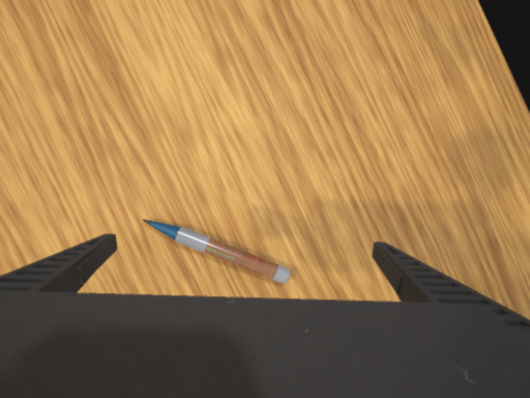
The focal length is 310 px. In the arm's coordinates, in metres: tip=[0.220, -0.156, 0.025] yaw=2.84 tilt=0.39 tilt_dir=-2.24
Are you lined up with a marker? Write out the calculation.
Marker: at (223, 251)
Spot straight below the gripper: (232, 231)
Offset right in the picture ≈ -0.006 m
Offset up in the picture ≈ -0.013 m
Picture right, in the arm's axes = (cos(yaw), sin(yaw)) = (cos(2.84), sin(2.84)) = (-0.955, 0.297)
Picture up, in the arm's axes = (-sin(yaw), cos(yaw)) = (-0.297, -0.955)
Move = offset right * picture right + offset up * picture up = -0.006 * (-0.955, 0.297) + (-0.013) * (-0.297, -0.955) = (0.010, 0.011) m
New position = tip + move = (0.220, -0.156) + (0.010, 0.011) = (0.230, -0.145) m
Length of the move = sqrt(0.010^2 + 0.011^2) = 0.015 m
Lined up (within 0.02 m)? 0.015 < 0.02, so yes
